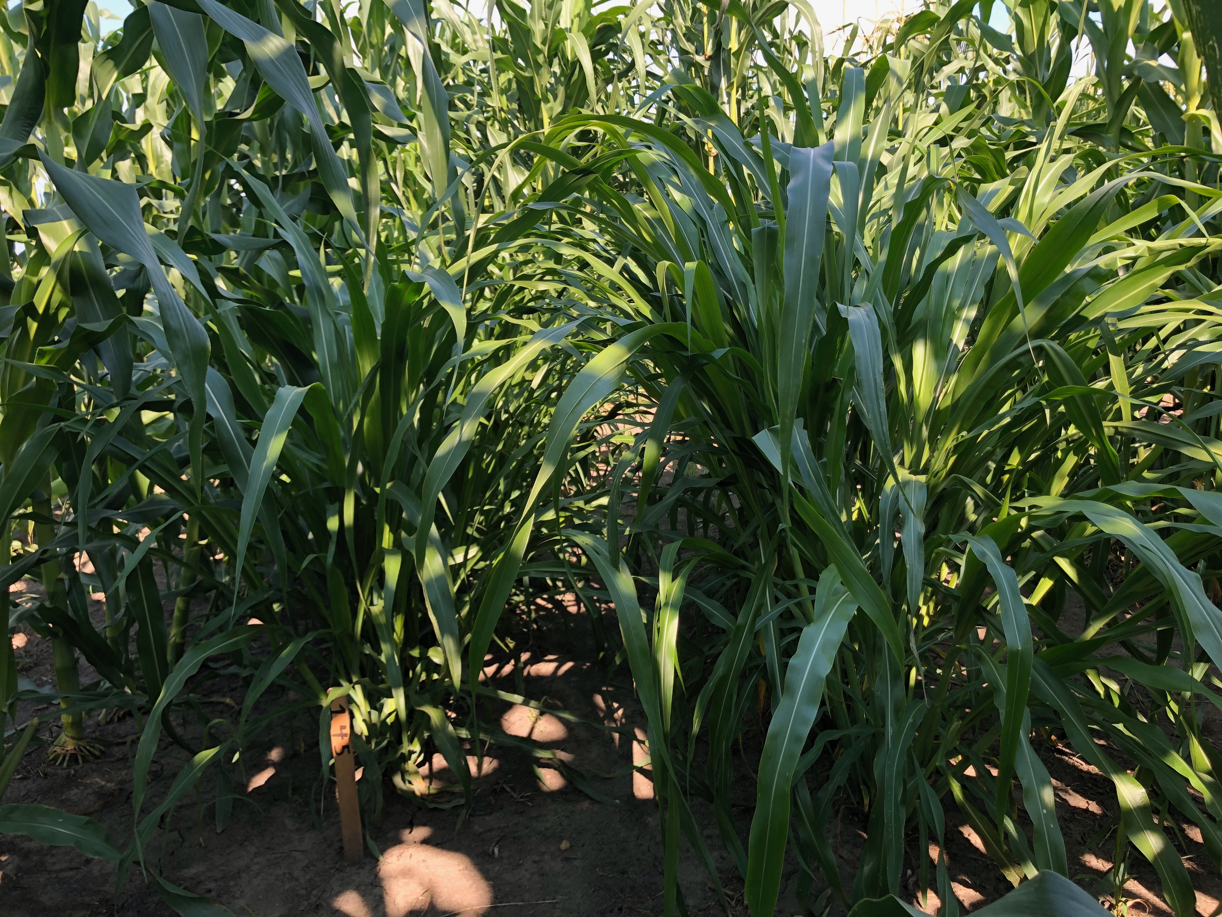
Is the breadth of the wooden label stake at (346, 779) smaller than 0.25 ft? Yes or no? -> yes
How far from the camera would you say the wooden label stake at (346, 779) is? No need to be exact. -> 6 ft
